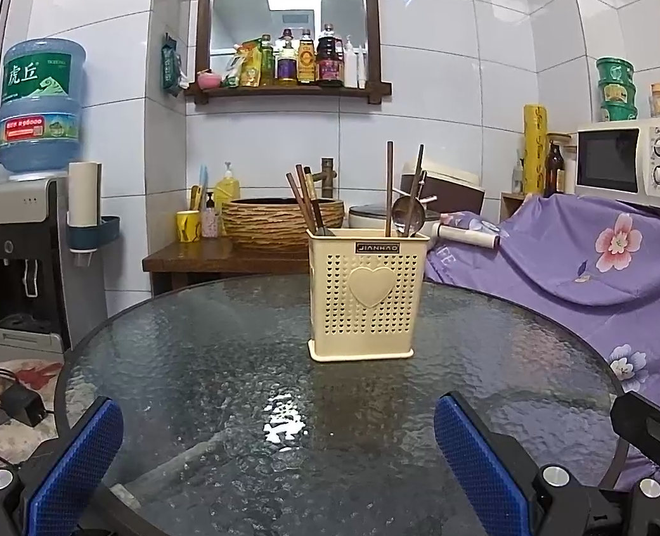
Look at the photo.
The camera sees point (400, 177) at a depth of five feet.
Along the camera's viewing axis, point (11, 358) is three feet out.
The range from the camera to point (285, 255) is four feet.
